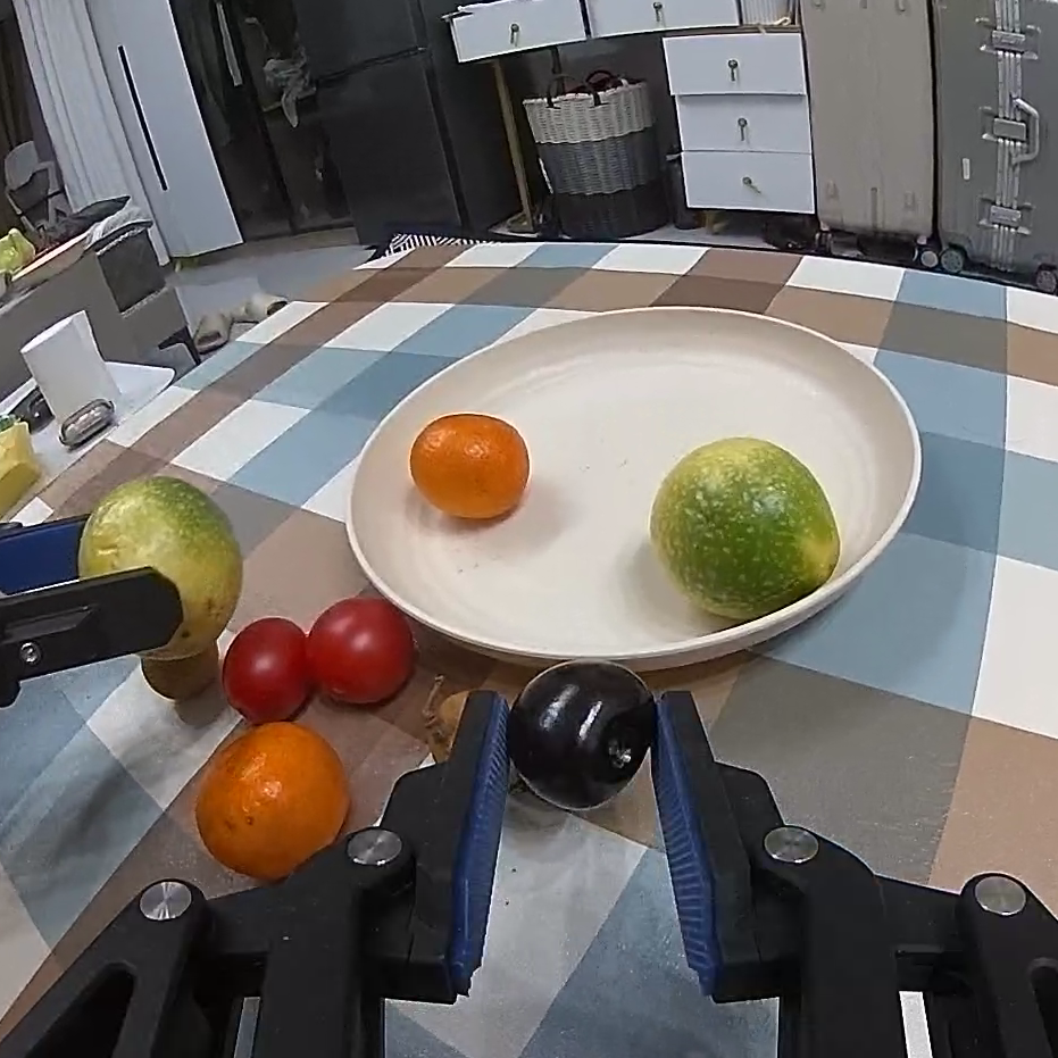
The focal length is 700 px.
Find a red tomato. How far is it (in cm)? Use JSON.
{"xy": [358, 649], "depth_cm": 18.5}
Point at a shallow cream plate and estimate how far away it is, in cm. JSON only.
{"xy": [610, 397], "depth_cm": 28.7}
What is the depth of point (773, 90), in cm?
138.2
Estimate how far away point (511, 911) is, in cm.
14.7
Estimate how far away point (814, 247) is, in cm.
162.3
